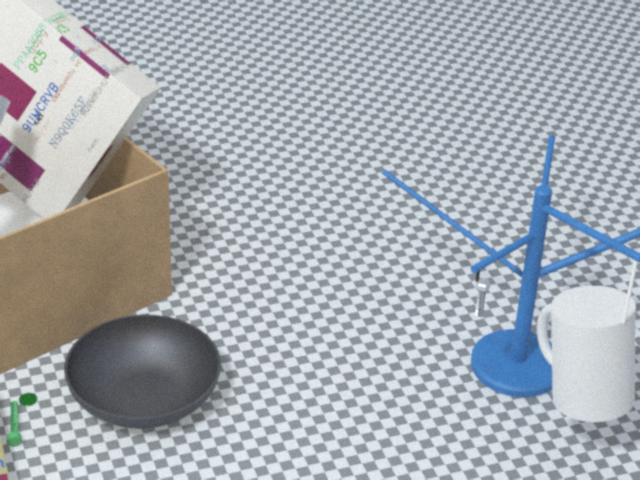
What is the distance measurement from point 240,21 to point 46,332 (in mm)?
756

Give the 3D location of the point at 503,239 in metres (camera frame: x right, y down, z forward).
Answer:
(0.219, -0.001, 1.828)

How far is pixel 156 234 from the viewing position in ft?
5.434

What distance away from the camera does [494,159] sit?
1.964m

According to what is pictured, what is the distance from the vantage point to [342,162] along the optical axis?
6.386 ft

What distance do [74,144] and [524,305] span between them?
0.502 meters

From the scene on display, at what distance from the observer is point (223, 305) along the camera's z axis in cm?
171.1

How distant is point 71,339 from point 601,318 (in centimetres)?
57.5

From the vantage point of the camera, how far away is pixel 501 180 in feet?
6.322

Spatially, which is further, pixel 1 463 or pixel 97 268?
pixel 97 268

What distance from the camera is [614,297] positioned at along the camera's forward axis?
146.3 cm

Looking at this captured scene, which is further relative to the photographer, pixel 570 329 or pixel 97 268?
pixel 97 268

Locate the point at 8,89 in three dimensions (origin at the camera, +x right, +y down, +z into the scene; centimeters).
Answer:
(-33.0, -16.0, 162.6)

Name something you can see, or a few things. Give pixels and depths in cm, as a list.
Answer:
- bolt [482,288]: 149.5 cm
- mug [590,352]: 143.1 cm

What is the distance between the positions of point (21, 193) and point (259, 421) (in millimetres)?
365

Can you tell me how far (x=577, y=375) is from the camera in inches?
57.02

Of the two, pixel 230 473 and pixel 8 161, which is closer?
pixel 230 473

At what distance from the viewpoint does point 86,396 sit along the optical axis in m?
1.564
